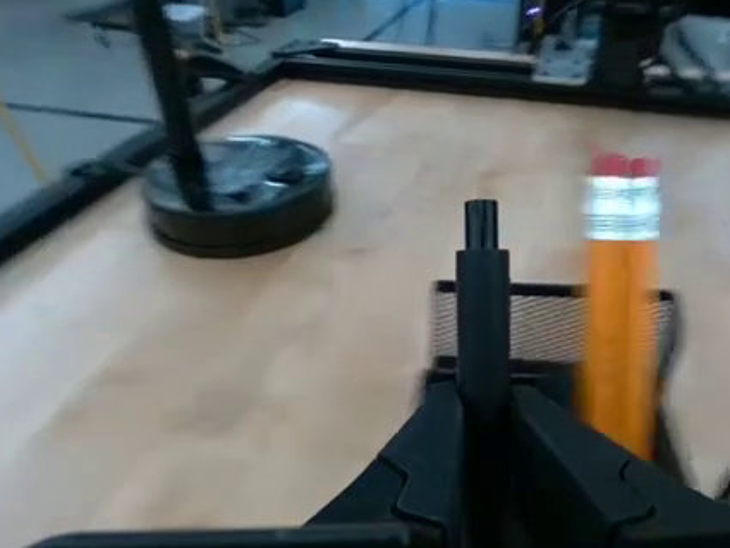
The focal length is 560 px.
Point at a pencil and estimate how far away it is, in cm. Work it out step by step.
Location: (619, 303)
Edges: (586, 305), (655, 307)
Size in the image = √((655 − 586)² + (307 − 305)²) = 69 px
Physical size ≈ 1.4 cm
Distance from the camera = focal length × physical size ÷ size in the image = 560 × 1.4 ÷ 69 = 11.4 cm
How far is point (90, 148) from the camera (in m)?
2.444
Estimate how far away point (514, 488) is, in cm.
9.7
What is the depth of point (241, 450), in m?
0.230
